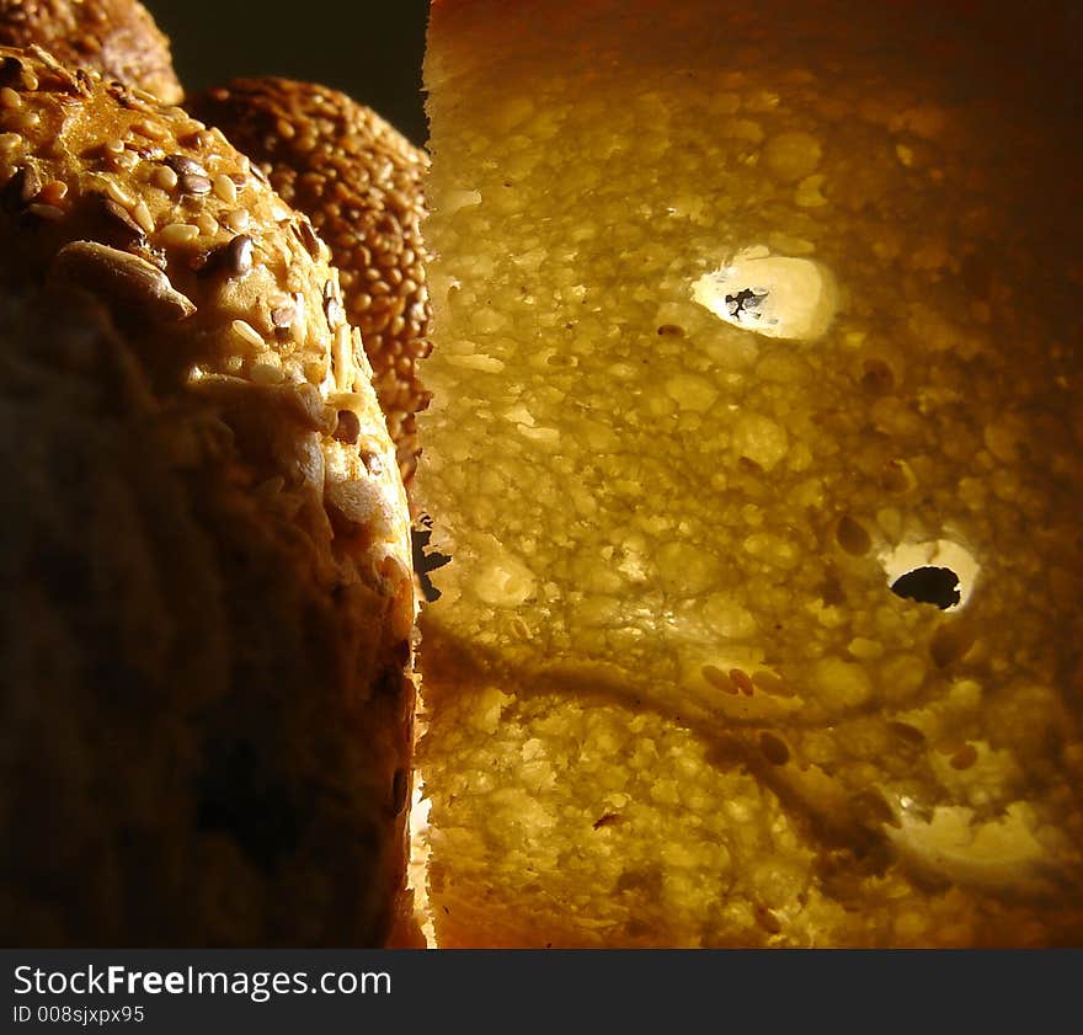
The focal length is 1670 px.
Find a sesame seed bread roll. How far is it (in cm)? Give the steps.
Position in the image: (347, 217)
Edges: (281, 80), (410, 486)
Span in pixels = √((410 − 281)² + (486 − 80)²) = 426 px
Physical span ≈ 7.0 cm
Depth = focal length × physical span ÷ span in pixels = 1670 × 7.0 ÷ 426 = 27.4 cm
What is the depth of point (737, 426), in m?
0.183
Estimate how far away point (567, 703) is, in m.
0.188
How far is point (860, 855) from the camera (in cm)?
17.7
